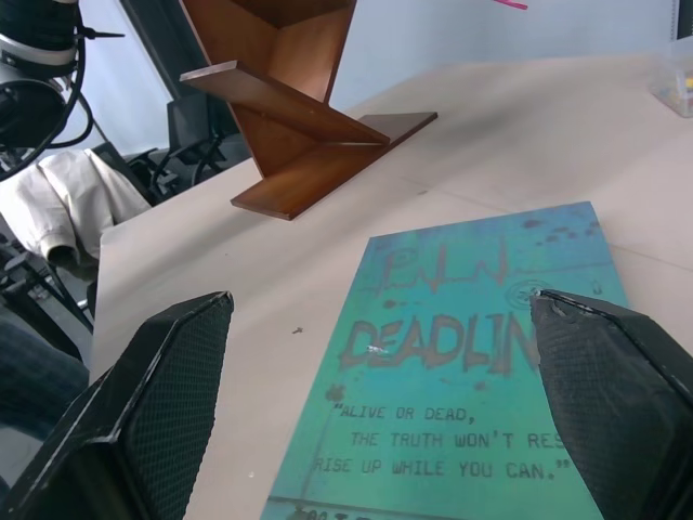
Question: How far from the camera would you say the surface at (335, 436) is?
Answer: 20.5 cm

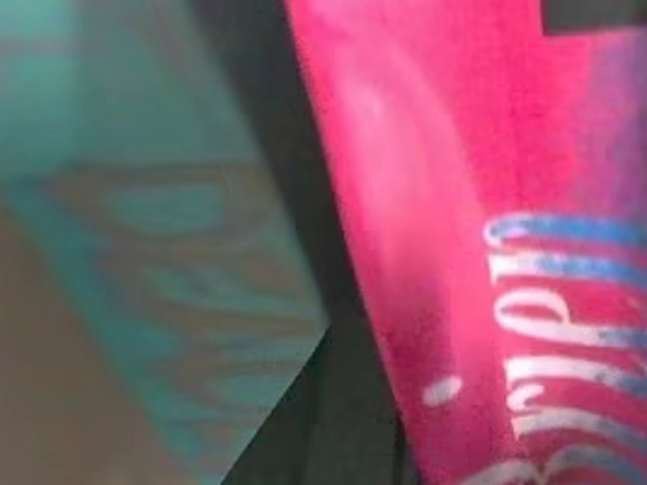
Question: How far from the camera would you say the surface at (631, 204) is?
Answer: 5.6 cm

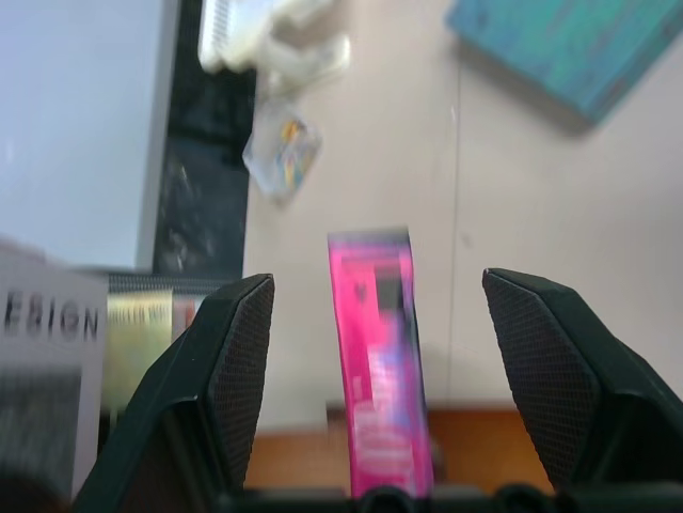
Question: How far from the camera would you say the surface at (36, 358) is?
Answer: 14.5 cm

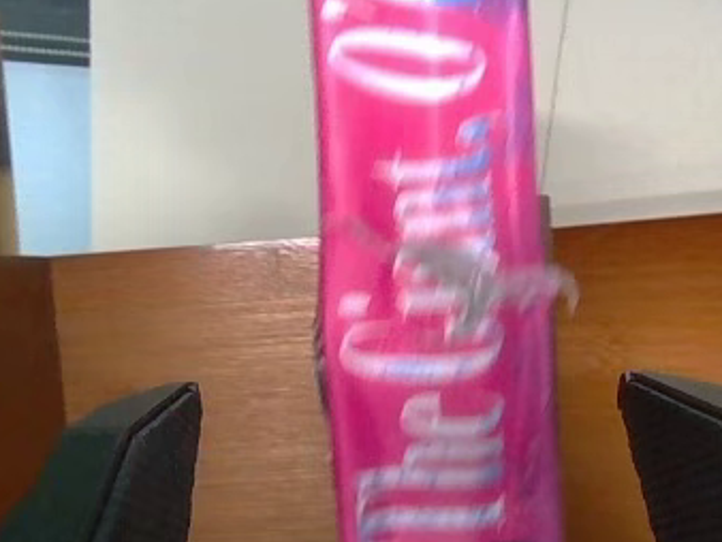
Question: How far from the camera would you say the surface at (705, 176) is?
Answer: 29.3 cm

